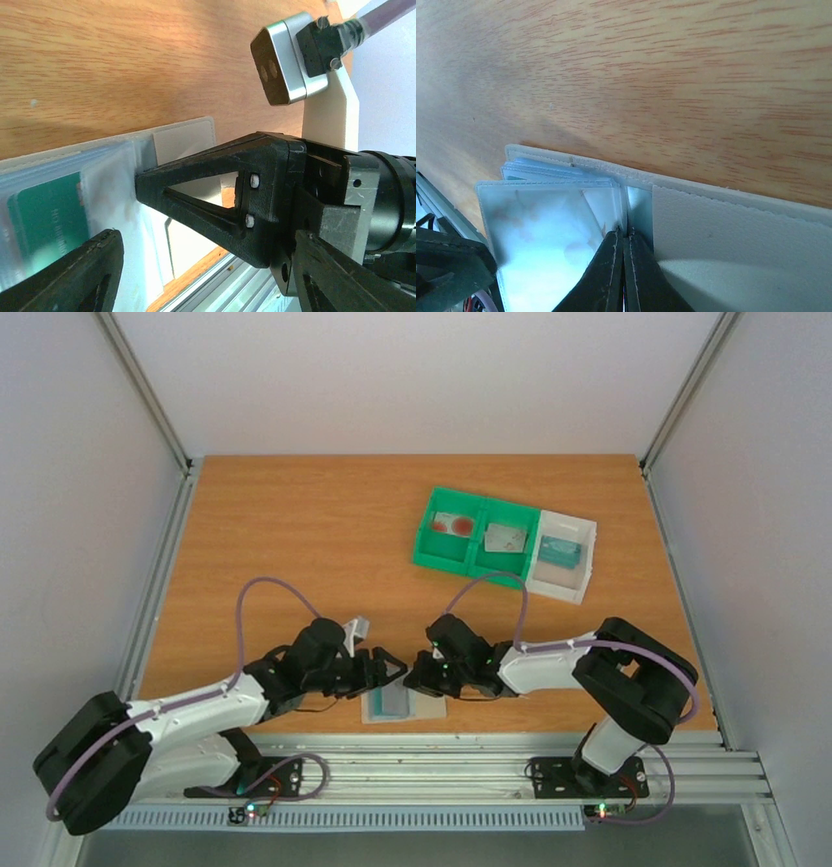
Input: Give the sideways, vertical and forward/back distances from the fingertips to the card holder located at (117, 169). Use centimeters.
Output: 4.8cm left / 0.6cm up / 4.6cm forward.
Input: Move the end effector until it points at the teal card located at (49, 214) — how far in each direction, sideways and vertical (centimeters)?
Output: 6.9cm left / 0.0cm up.
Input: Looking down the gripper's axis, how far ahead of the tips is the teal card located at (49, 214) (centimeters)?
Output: 1.5cm.
